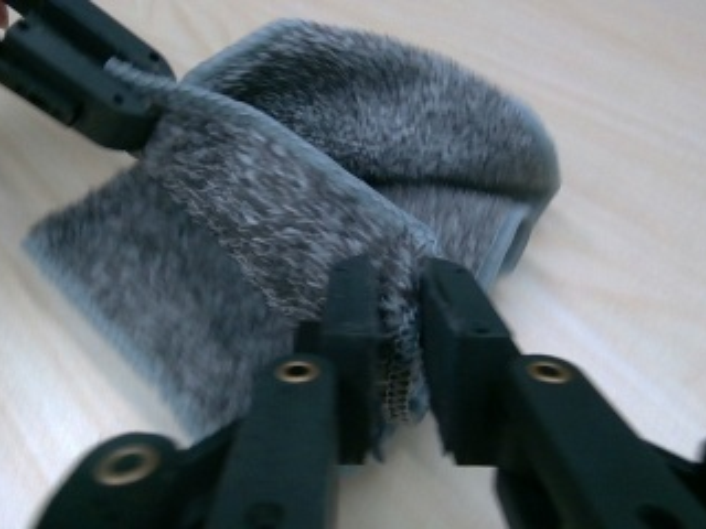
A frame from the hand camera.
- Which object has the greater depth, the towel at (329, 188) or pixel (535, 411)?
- The towel at (329, 188)
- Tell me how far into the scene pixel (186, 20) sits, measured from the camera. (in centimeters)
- 28.3 centimeters
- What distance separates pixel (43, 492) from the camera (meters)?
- 0.138 meters
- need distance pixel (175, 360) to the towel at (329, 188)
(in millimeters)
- 71 millimeters
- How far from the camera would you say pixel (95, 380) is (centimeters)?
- 15.7 centimeters
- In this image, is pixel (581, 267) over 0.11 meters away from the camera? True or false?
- True
